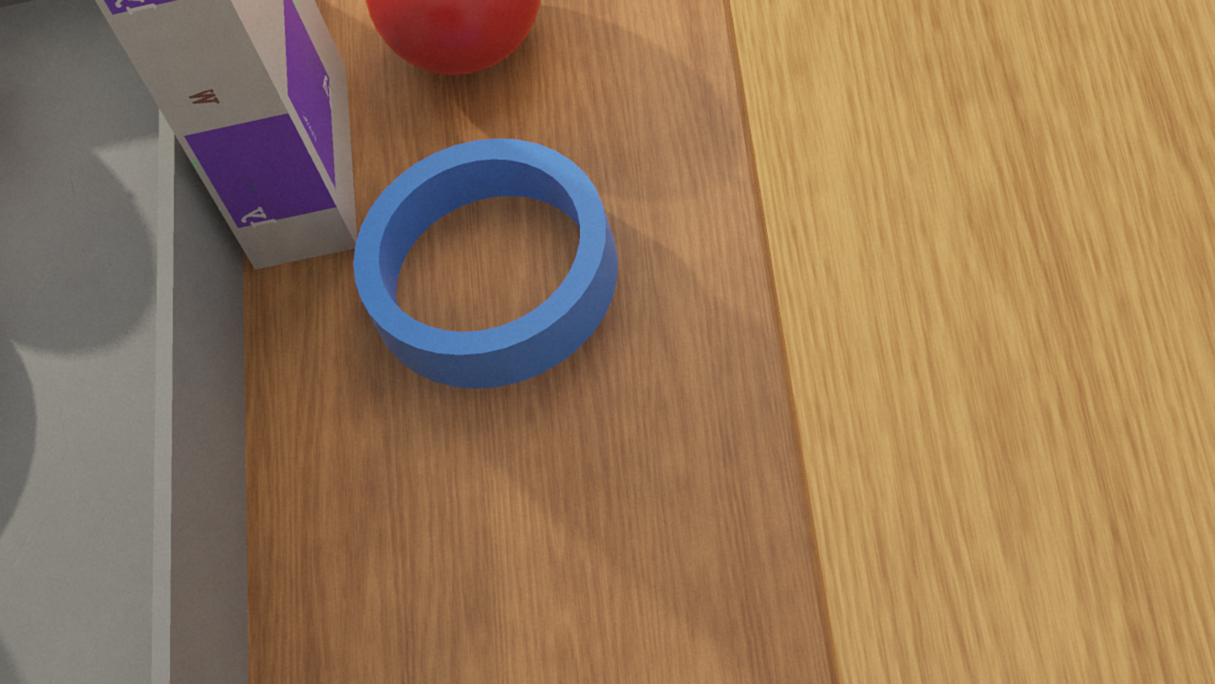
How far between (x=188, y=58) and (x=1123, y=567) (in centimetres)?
84.2

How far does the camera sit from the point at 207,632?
706mm

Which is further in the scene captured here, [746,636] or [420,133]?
[420,133]

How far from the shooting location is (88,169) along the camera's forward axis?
0.872 metres

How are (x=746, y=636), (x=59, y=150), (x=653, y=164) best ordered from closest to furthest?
(x=746, y=636)
(x=653, y=164)
(x=59, y=150)

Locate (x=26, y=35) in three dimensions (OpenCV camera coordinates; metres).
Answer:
(-0.248, -0.131, 0.918)

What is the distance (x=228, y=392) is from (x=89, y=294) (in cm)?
9.3

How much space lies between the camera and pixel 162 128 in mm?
779

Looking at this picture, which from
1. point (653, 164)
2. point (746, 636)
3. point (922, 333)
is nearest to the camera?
point (746, 636)

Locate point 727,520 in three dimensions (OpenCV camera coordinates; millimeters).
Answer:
(41, 61, 737)

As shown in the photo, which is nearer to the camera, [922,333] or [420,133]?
[420,133]

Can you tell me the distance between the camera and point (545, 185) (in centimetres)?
81.1

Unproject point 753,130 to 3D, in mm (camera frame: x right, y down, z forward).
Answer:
(110, -159, 1618)

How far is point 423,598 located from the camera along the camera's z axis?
744mm

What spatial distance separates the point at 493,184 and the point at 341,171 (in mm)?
59

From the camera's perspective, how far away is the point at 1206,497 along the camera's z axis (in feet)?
4.576

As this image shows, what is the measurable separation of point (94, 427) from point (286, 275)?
0.303 feet

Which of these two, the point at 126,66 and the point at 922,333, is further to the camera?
the point at 922,333

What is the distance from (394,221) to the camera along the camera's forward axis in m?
0.806

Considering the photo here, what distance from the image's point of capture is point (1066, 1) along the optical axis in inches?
64.02

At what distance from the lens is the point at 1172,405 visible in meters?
1.434

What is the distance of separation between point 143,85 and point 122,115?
0.053 ft

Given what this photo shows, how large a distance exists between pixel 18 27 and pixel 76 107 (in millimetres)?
59
